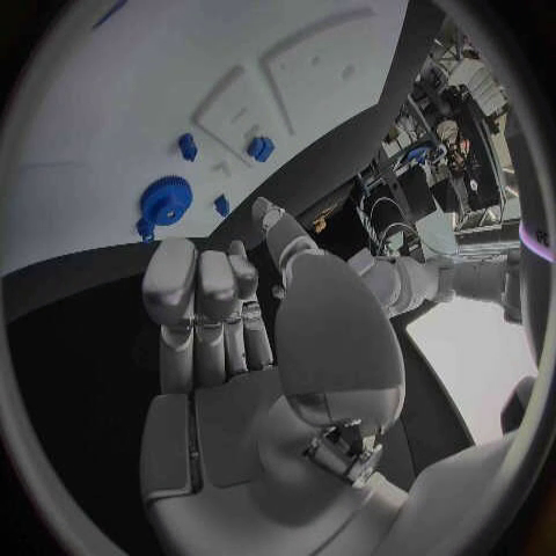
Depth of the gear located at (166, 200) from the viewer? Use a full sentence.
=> From the look of it, the gear located at (166, 200) is 132 millimetres from the camera.
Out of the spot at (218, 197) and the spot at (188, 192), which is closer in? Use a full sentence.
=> Between the spot at (188, 192) and the spot at (218, 197), the nearer to the camera turns out to be the spot at (188, 192).
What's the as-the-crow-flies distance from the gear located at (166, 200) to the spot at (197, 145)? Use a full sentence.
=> The distance separating the gear located at (166, 200) and the spot at (197, 145) is roughly 55 millimetres.
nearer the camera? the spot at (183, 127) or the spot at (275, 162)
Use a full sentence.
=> Between the spot at (183, 127) and the spot at (275, 162), the lens is nearest to the spot at (183, 127).
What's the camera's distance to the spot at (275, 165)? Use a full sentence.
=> The range from the camera to the spot at (275, 165) is 225 millimetres.
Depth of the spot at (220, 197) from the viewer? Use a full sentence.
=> The estimated depth of the spot at (220, 197) from the camera is 215 millimetres.
